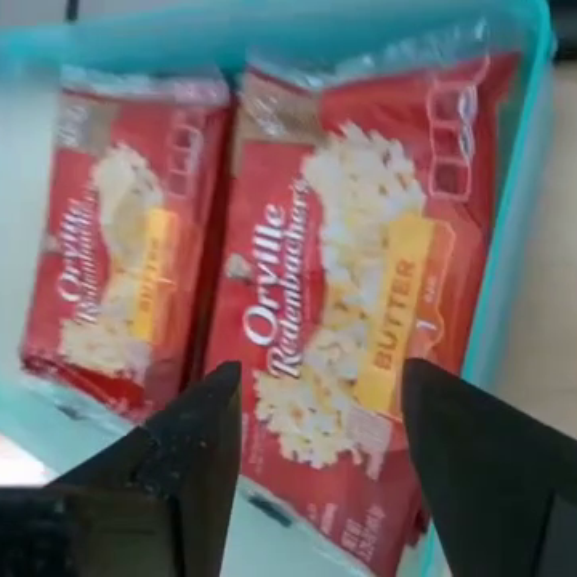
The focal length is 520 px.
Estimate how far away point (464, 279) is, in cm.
14.5
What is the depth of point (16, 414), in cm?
25.9
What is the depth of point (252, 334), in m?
0.199
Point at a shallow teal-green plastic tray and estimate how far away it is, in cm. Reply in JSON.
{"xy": [191, 37], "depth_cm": 19.1}
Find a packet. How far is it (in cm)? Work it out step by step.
Position in the image: (141, 121)
Edge pixels: (100, 399), (149, 76)
Span in pixels = sqrt((149 - 100)^2 + (399 - 76)^2) = 327 px
Actual span: about 15.5 cm
Distance from the camera = focal length * actual span / span in pixels = 520 * 15.5 / 327 = 24.6 cm
